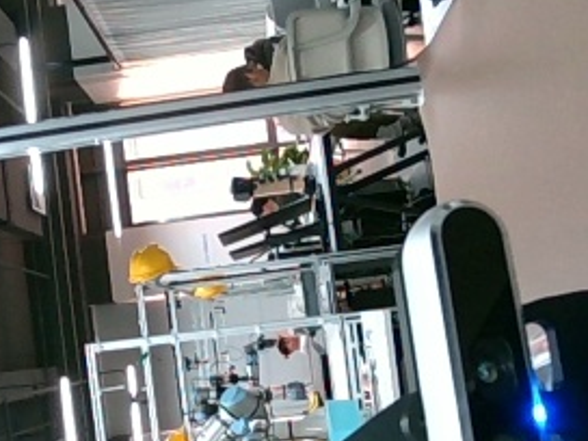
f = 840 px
[request] What's the camera's distance to the spot at pixel [550, 5]? Round it.
[reply] 0.75 meters
[request] Does the spot at pixel [422, 262] appear closer to the camera than the spot at pixel [532, 232] in this picture? Return a boolean.
[reply] true
[request] Does the camera see the spot at pixel [513, 355] from a shorter distance than the spot at pixel [450, 16]? Return a boolean.
[reply] true
[request] Relative to the camera, is the spot at pixel [582, 16] nearer than the spot at pixel [422, 323]? Return a boolean.
[reply] false
[request] how far is the spot at pixel [513, 355] from the spot at pixel [532, 232] in real life
Round it.
[reply] 0.69 meters
